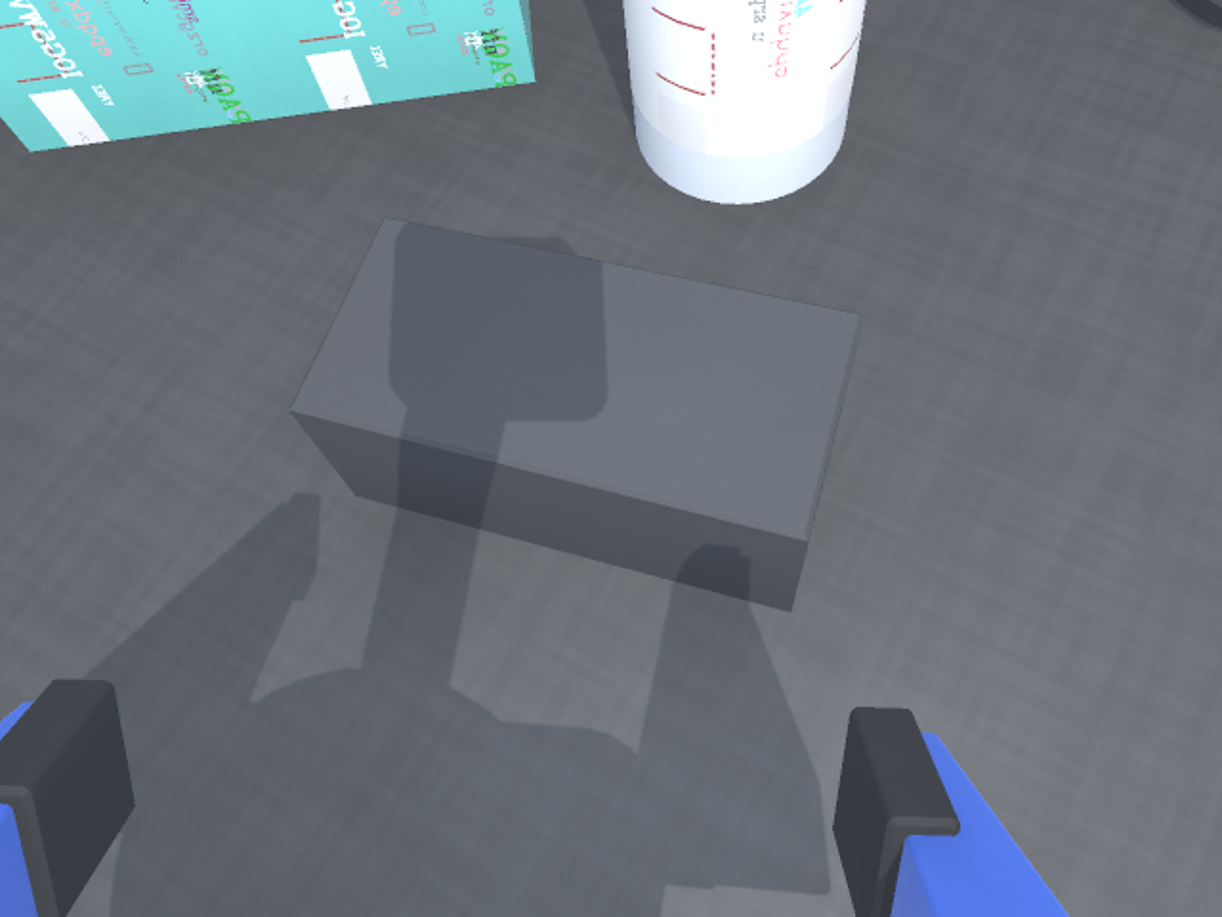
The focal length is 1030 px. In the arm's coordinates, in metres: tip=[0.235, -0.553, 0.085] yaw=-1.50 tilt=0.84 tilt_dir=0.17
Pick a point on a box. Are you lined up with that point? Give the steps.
Box: pixel (585, 405)
Spot straight below the gripper: (589, 845)
Error right in the image: about 0.001 m
Error up in the image: about 0.064 m
Image right, in the arm's axes = (cos(yaw), sin(yaw)) = (cos(-1.50), sin(-1.50)) = (0.071, -0.997)
Image up, in the arm's axes = (-sin(yaw), cos(yaw)) = (0.997, 0.071)
Move = error right * image right + error up * image up = 0.001 * (0.071, -0.997) + 0.064 * (0.997, 0.071) = (0.064, 0.004) m
New position = tip + move = (0.235, -0.553) + (0.064, 0.004) = (0.299, -0.549) m
Length of the move = sqrt(0.064^2 + 0.004^2) = 0.064 m
Lined up (within 0.02 m)? 0.064 >= 0.02, so no
